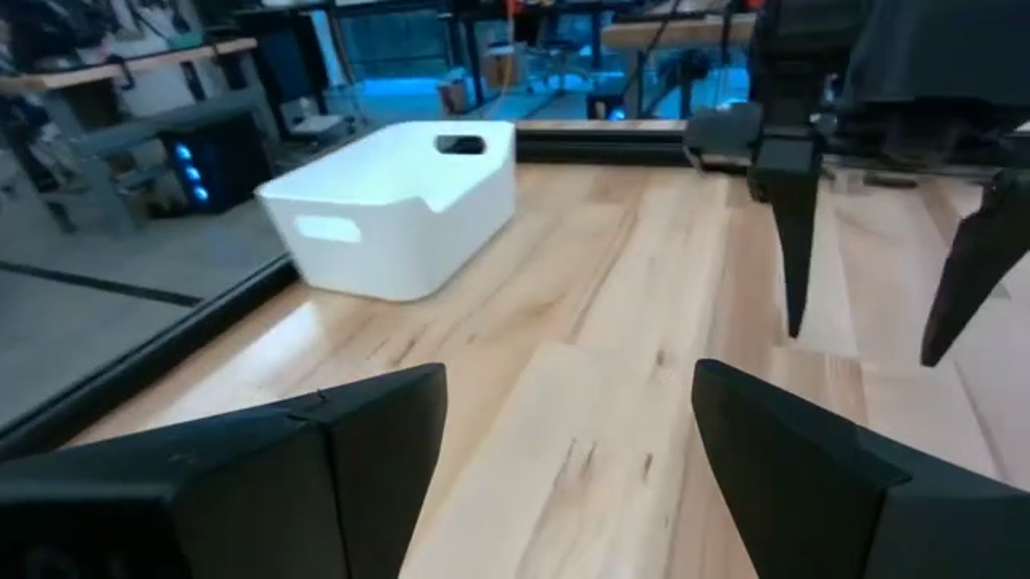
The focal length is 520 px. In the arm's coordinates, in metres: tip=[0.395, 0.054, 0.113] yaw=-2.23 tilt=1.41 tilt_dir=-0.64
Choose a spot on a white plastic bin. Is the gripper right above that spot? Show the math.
White plastic bin: at (395, 205)
Spot straight below the gripper: below the image
Offset right in the image ≈ -0.097 m
Offset up in the image ≈ 0.236 m
Image right, in the arm's axes = (cos(yaw), sin(yaw)) = (cos(-2.23), sin(-2.23)) = (-0.612, -0.790)
Image up, in the arm's axes = (-sin(yaw), cos(yaw)) = (0.790, -0.612)
Move = offset right · image right + offset up · image up = -0.097 · (-0.612, -0.790) + 0.236 · (0.790, -0.612) = (0.246, -0.068) m
Goal = tip + move = (0.395, 0.054) + (0.246, -0.068) = (0.641, -0.014) m
Distance to move = √(0.246² + (-0.068)²) = 0.255 m
Lined up (within 0.02 m)? 0.255 ≥ 0.02, so no
